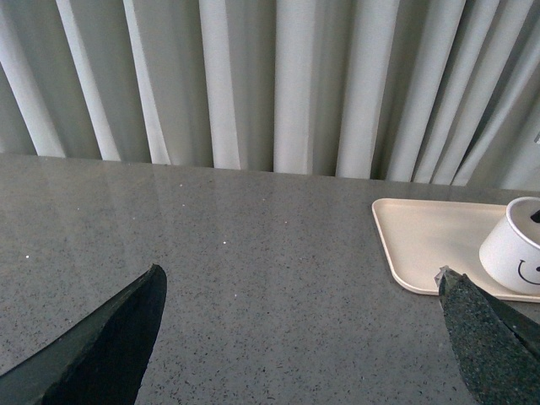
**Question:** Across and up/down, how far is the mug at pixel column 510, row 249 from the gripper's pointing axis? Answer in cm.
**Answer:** It's 28.0 cm right and 17.3 cm down in the gripper's frame.

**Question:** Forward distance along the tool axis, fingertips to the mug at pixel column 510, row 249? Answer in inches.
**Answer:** Approx. 9.5 in.

